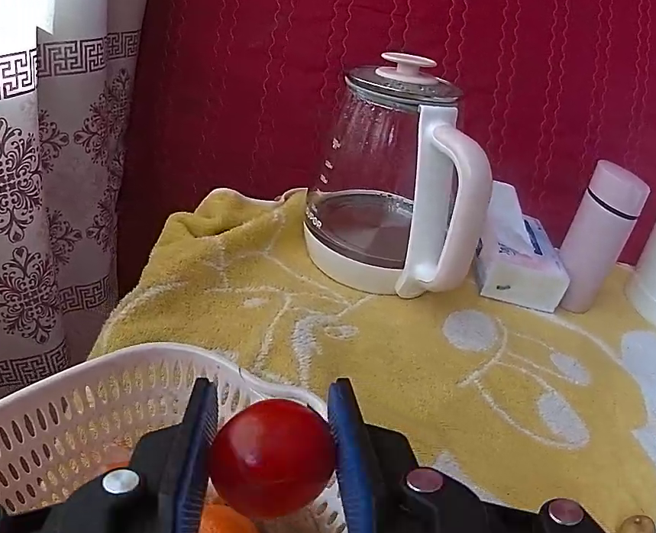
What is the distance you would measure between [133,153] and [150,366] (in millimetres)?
742

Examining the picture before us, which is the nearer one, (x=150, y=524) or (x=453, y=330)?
(x=150, y=524)

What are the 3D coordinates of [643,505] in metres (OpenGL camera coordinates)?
(0.241, -0.171, -0.256)

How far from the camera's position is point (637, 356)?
40.4cm

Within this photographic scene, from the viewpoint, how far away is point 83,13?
51.8 cm

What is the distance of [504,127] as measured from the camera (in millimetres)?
783

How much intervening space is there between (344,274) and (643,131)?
30.03 inches

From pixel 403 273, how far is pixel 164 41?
0.671 meters

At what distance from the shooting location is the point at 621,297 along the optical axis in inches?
20.53

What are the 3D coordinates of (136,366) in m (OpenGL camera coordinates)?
(-0.095, -0.050, -0.217)

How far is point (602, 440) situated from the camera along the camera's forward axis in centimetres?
30.8

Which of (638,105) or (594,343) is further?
(638,105)

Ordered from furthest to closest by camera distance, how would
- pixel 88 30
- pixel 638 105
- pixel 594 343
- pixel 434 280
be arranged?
pixel 638 105 > pixel 88 30 > pixel 594 343 > pixel 434 280

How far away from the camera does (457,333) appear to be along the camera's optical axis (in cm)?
39.5

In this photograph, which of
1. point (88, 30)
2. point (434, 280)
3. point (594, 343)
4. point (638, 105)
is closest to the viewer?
point (434, 280)

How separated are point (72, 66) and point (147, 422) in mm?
544

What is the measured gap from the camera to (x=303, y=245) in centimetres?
47.2

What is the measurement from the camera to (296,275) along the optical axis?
0.435 m

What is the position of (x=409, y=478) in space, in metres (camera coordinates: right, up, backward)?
(0.015, -0.038, -0.078)

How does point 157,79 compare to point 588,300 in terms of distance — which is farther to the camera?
point 157,79

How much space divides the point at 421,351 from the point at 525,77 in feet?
2.089

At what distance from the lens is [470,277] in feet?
1.583

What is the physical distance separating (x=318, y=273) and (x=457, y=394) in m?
0.182
